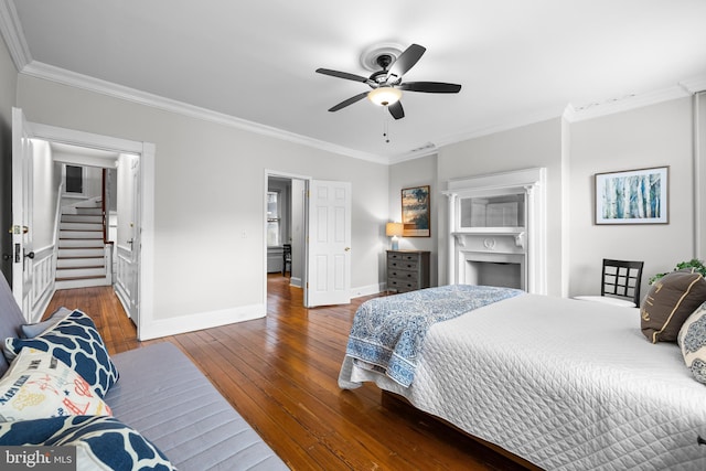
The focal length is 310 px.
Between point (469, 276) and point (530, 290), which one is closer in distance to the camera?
point (530, 290)

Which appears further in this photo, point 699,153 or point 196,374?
point 699,153

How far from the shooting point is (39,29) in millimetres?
2285

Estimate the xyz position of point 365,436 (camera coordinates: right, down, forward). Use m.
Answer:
(0.07, 1.17, 1.79)

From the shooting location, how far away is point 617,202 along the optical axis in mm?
3502

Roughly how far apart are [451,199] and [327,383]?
3.29 m

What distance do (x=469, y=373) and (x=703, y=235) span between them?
3267 mm

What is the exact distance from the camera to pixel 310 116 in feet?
12.9

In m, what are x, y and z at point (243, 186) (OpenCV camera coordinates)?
(-1.48, -0.66, 4.14)

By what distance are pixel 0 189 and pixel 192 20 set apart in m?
1.91

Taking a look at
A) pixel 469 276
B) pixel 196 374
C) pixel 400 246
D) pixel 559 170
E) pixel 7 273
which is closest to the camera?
pixel 196 374

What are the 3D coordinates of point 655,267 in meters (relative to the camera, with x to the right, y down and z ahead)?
(3.23, 0.34, 3.27)

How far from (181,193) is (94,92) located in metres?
1.22

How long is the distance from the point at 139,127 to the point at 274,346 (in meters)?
2.77

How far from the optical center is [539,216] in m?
3.82

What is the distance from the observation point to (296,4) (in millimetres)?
2047

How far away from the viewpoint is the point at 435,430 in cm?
184

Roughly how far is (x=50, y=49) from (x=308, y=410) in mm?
3507

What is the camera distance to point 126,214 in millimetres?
4918

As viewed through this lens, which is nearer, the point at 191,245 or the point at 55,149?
the point at 191,245

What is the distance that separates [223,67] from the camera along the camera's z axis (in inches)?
110

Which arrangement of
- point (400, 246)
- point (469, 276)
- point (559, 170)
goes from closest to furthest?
point (559, 170) < point (469, 276) < point (400, 246)

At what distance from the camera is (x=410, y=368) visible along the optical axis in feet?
5.70
